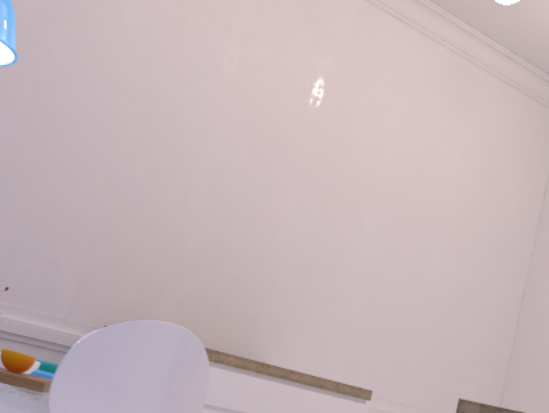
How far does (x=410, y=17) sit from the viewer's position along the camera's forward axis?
20.6 ft

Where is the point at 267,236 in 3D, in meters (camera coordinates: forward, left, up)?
(5.69, 0.03, -0.15)

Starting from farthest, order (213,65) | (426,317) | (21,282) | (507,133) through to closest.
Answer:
(507,133)
(426,317)
(213,65)
(21,282)

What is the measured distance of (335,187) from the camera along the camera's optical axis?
5987 mm

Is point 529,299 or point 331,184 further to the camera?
point 529,299

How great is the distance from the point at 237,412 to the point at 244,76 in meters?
1.66

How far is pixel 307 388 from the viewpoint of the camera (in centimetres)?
496

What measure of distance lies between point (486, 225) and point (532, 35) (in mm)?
1127

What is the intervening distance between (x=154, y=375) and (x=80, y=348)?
185mm

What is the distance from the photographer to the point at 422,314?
6.52 m

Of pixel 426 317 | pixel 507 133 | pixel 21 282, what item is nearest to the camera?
pixel 21 282

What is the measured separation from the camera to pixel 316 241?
592 centimetres

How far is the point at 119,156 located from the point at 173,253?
0.53m

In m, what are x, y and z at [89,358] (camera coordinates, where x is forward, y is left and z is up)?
(2.53, 0.40, -0.33)

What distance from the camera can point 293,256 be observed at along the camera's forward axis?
5.81m

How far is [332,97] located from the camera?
5.94 meters

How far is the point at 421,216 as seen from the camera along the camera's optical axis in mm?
6466

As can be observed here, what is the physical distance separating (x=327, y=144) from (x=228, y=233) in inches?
30.6

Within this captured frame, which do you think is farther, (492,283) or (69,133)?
(492,283)

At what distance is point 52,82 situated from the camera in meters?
4.81

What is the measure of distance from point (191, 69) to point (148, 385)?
2.89 meters

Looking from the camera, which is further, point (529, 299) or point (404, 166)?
point (529, 299)

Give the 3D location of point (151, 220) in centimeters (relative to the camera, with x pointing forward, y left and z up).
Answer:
(519, 55, -6)
